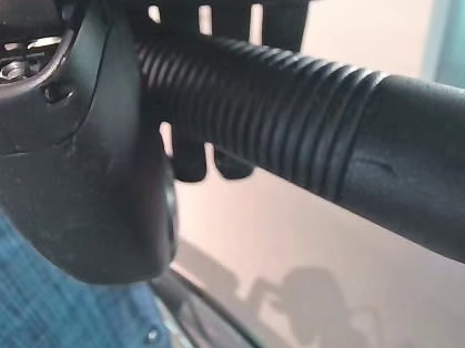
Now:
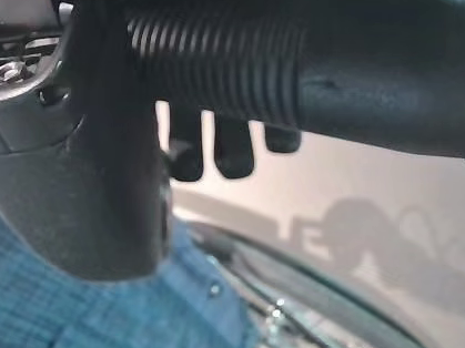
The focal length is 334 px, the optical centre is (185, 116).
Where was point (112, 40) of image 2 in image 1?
on the gripper
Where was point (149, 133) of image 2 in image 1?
on the gripper
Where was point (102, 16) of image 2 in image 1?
on the gripper
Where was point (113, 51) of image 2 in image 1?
on the gripper
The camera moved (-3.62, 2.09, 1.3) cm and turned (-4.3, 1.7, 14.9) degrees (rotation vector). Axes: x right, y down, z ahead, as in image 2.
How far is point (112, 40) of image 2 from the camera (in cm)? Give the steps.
In image 1: it moves with the camera, so can't triangulate
Estimated depth ≈ 7.0 cm
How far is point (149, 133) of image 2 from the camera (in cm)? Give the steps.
In image 1: it moves with the camera, so can't triangulate
Estimated depth ≈ 8.3 cm
